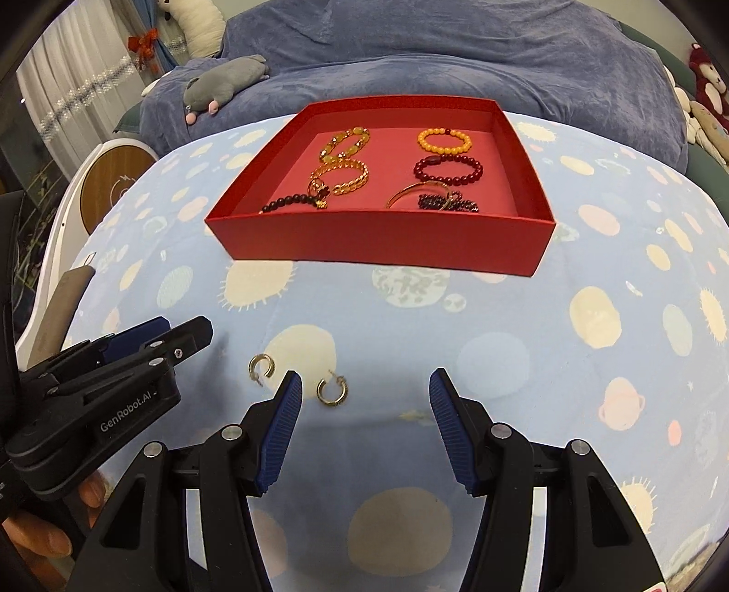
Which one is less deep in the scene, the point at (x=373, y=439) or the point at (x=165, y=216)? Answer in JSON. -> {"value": "point at (x=373, y=439)"}
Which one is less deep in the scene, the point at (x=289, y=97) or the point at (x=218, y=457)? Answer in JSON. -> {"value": "point at (x=218, y=457)"}
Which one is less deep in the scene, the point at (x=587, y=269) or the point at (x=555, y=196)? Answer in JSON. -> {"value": "point at (x=587, y=269)"}
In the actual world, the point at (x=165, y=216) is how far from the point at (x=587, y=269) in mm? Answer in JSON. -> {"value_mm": 479}
